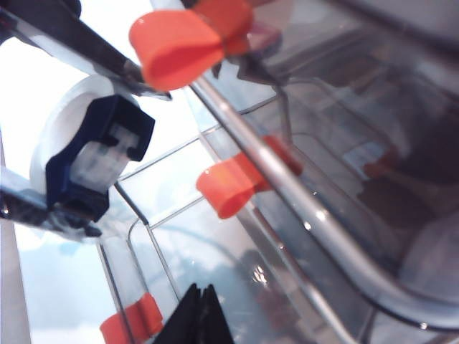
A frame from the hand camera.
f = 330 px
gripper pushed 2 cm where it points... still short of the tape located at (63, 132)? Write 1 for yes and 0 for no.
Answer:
1
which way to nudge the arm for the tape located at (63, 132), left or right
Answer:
Left.
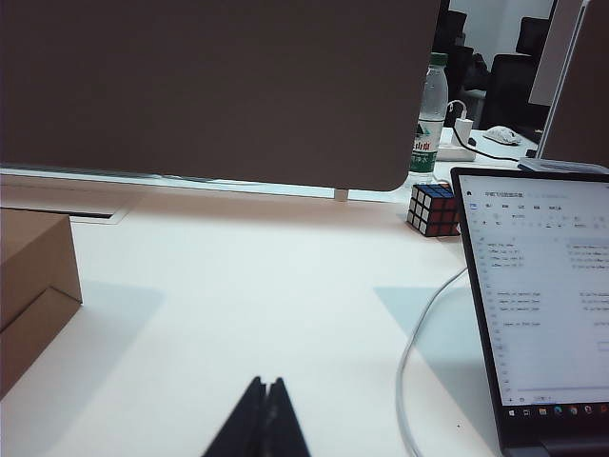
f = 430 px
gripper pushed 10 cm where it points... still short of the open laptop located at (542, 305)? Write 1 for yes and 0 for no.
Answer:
1
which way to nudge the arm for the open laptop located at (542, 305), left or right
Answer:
Right.
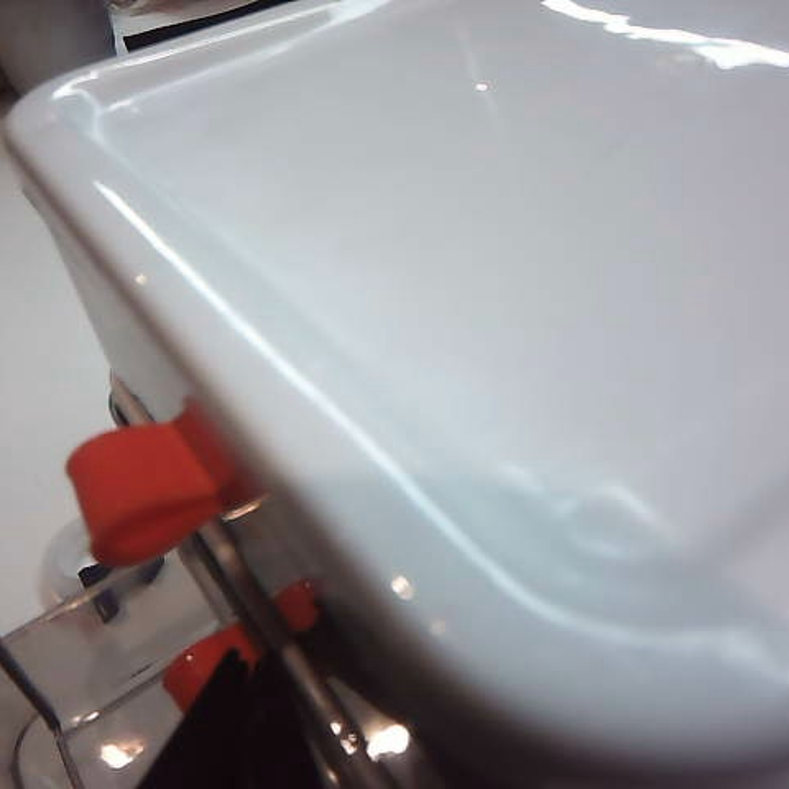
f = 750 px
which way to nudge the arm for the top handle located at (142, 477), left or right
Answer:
Left.
